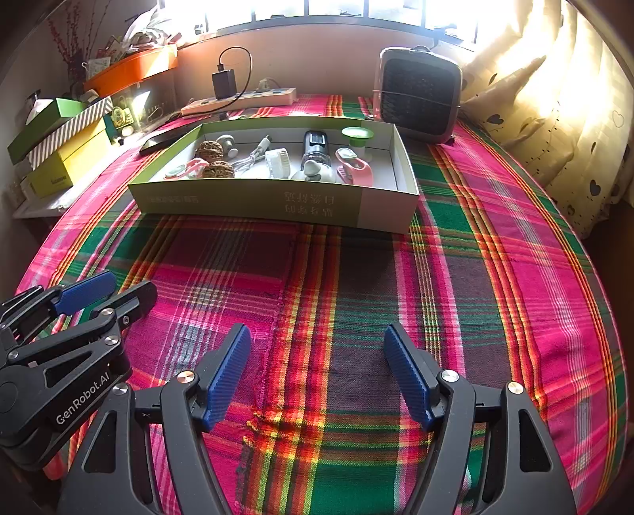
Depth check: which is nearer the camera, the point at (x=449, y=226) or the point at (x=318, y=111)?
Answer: The point at (x=449, y=226).
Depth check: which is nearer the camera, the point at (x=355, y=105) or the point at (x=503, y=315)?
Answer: The point at (x=503, y=315).
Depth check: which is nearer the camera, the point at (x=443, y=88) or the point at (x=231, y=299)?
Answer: The point at (x=231, y=299).
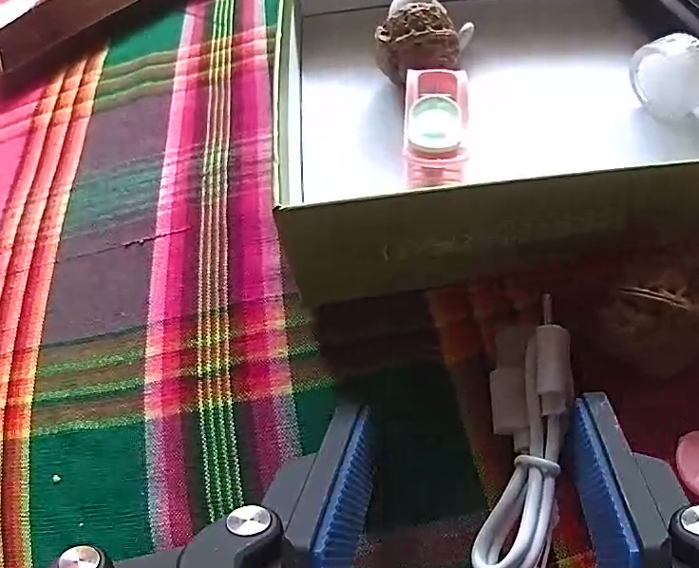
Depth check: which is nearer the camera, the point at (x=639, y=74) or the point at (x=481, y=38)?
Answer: The point at (x=639, y=74).
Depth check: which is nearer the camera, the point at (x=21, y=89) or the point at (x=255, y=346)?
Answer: The point at (x=255, y=346).
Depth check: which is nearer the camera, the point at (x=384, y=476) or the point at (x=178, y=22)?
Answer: The point at (x=384, y=476).
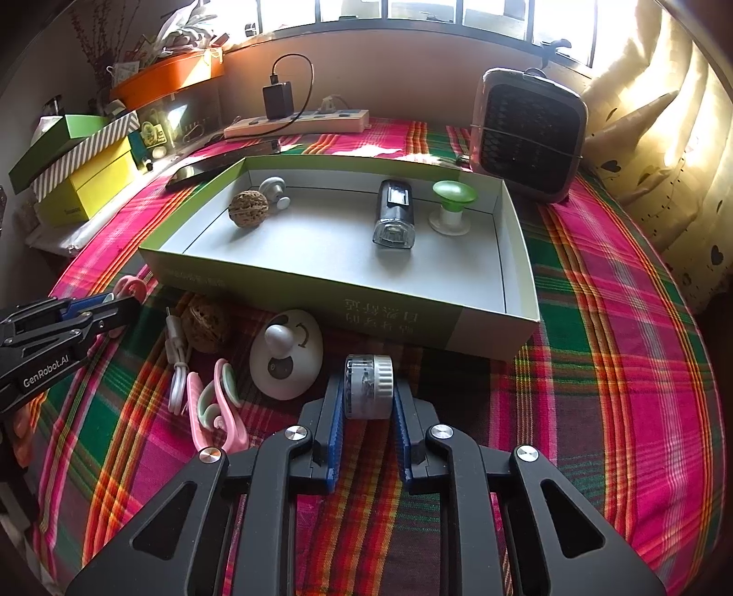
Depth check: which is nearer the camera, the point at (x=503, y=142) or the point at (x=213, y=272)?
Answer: The point at (x=213, y=272).
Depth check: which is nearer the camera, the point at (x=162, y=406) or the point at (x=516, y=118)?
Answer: The point at (x=162, y=406).
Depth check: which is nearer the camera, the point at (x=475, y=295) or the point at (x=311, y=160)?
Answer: The point at (x=475, y=295).
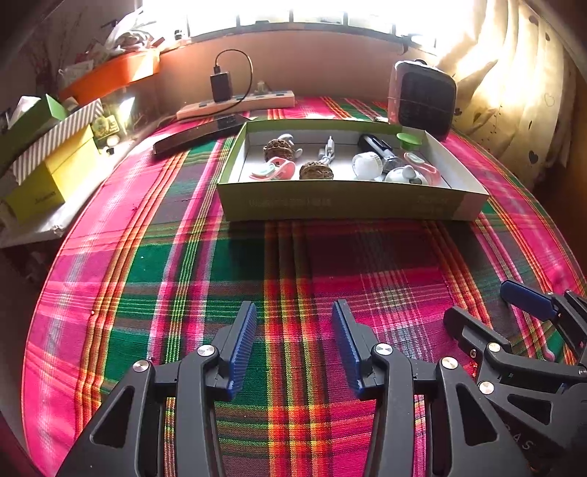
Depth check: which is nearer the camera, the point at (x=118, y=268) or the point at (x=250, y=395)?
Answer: The point at (x=250, y=395).
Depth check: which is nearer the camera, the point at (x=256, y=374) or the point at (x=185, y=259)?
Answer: The point at (x=256, y=374).
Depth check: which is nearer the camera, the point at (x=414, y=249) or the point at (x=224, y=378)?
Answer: The point at (x=224, y=378).
